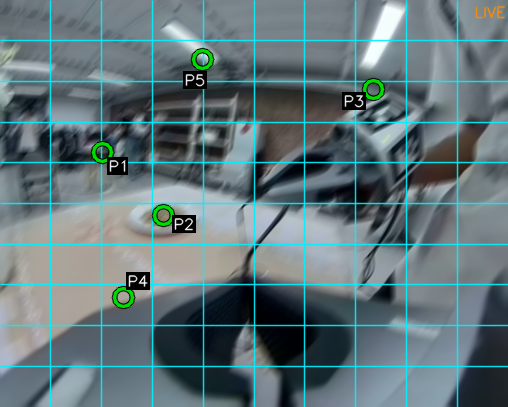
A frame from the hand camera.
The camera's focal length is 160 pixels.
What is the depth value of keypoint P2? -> 0.32 metres
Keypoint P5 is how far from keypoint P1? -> 2.87 metres
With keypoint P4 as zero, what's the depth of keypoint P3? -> 2.27 metres
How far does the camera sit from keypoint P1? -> 2.20 metres
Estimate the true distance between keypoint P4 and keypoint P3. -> 4.16 metres
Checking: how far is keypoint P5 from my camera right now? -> 2.70 metres
